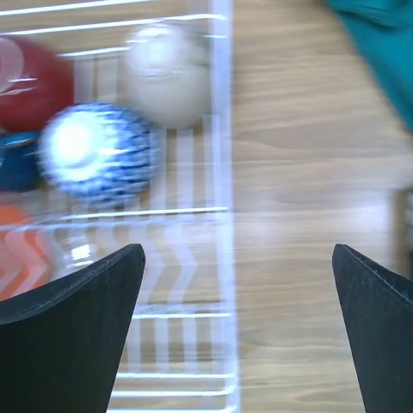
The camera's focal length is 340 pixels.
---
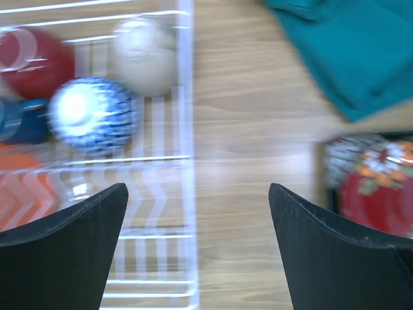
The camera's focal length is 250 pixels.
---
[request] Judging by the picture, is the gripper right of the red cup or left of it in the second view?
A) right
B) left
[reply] A
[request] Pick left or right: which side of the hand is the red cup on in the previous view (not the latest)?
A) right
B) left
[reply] B
